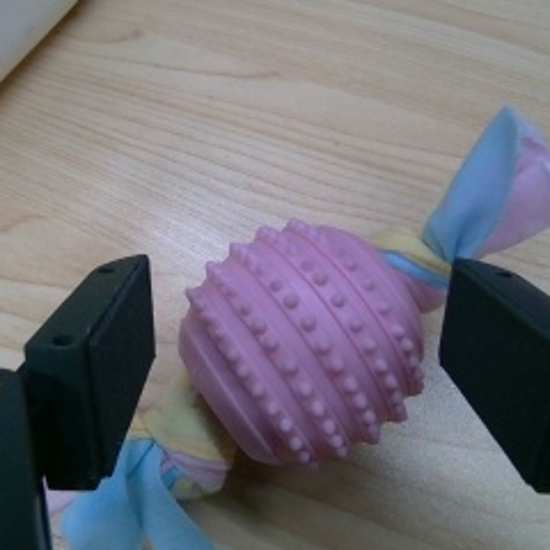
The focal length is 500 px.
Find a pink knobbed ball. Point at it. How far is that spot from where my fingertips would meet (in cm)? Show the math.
Where the fingertips would meet: pixel (297, 303), depth: about 11.2 cm
Pink knobbed ball: pixel (301, 342), depth: about 8.7 cm
Forward = object depth - fingertip depth = 8.7 - 11.2 = -2.5 cm
Right of the fingertips: about -0.1 cm
Down from the fingertips: about 0.5 cm
Total distance = sqrt(forward^2 + right^2 + down^2) = sqrt((-2.5)^2 + (-0.1)^2 + 0.5^2) = 2.6 cm
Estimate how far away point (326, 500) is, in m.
0.132
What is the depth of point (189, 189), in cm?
17.8
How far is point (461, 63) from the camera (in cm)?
20.1
